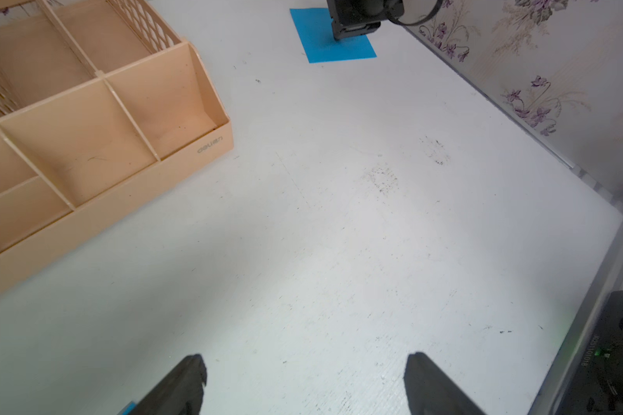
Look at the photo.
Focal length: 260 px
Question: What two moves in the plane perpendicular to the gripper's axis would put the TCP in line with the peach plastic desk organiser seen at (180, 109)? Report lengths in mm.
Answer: 144 millimeters to the left, 57 millimeters up.

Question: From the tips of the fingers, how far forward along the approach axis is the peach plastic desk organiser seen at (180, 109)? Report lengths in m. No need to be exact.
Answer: About 0.26 meters.

